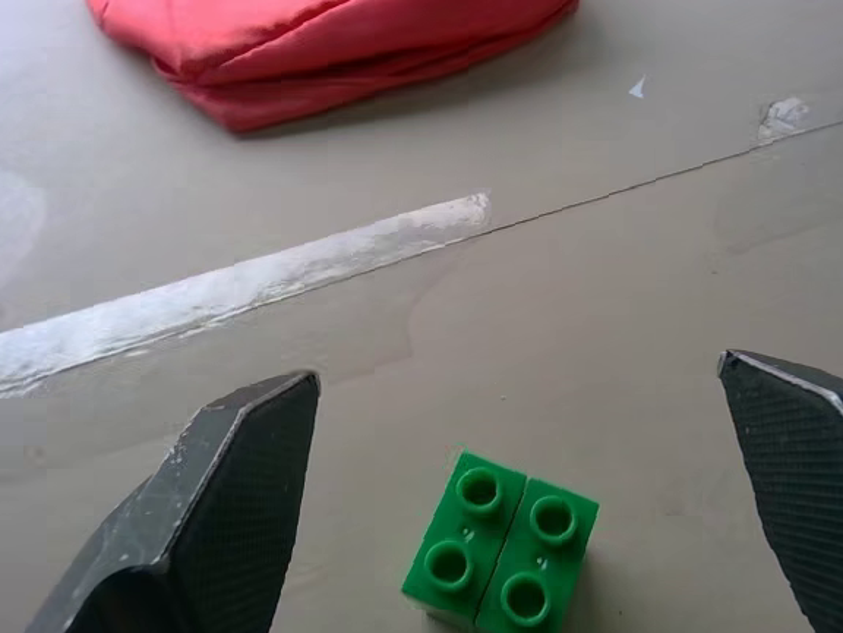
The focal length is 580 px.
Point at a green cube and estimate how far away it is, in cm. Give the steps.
Position in the image: (463, 541)
Endpoints: (429, 525), (498, 553)
Size in pixels = √((498 − 429)² + (553 − 525)²) = 74 px
Actual size ≈ 1.6 cm
Distance = focal length × actual size ÷ size in pixels = 580 × 1.6 ÷ 74 = 12.5 cm
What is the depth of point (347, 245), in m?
0.212
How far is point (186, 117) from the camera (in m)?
0.261
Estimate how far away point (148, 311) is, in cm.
20.0
